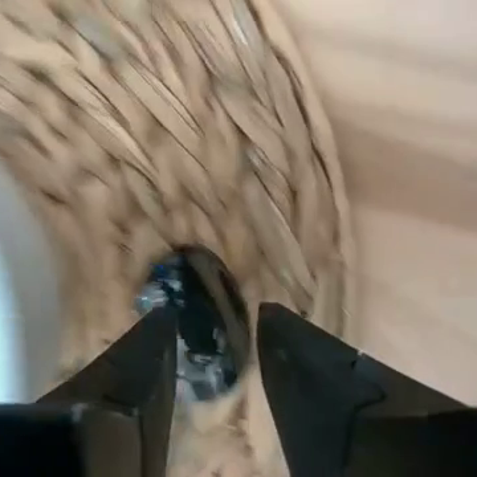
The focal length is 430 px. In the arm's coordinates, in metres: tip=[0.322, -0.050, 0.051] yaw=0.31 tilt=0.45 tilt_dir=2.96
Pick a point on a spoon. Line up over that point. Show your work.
Spoon: at (195, 330)
Where the gripper would land: (261, 275)
Gap right in the image ≈ -0.021 m
Gap up in the image ≈ -0.020 m
Image right, in the arm's axes = (cos(yaw), sin(yaw)) = (cos(0.31), sin(0.31)) = (0.952, 0.305)
Image up, in the arm's axes = (-sin(yaw), cos(yaw)) = (-0.305, 0.952)
Move = gap right × image right + gap up × image up = -0.021 × (0.952, 0.305) + (-0.020) × (-0.305, 0.952) = (-0.014, -0.025) m
Goal = tip + move = (0.322, -0.050) + (-0.014, -0.025) = (0.308, -0.075) m
Length of the move = √((-0.014)² + (-0.025)²) = 0.029 m
Lined up to begin with (within 0.02 m)? 0.029 ≥ 0.02, so no
